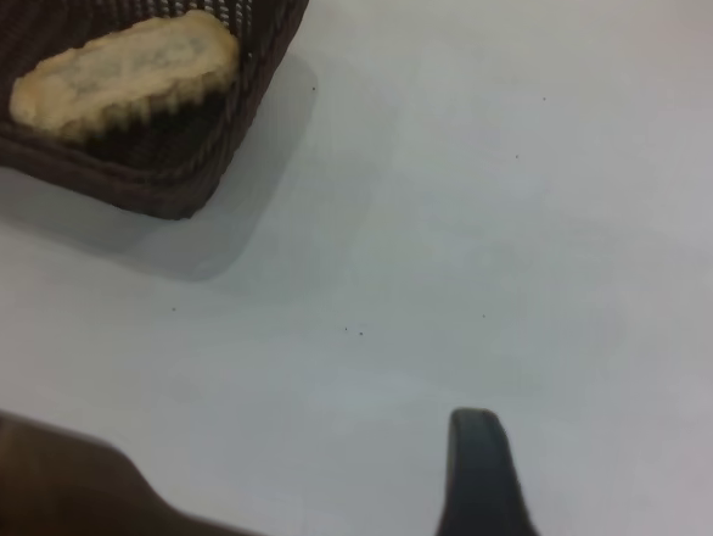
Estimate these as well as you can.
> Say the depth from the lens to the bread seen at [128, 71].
It's 0.454 m away.
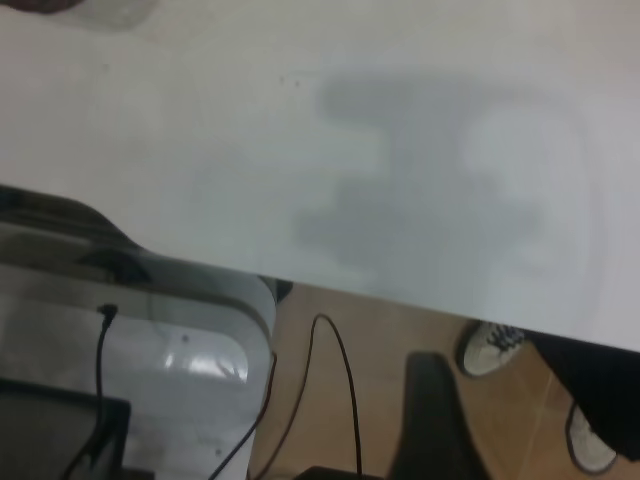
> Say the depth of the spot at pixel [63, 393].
It's 0.715 m away.
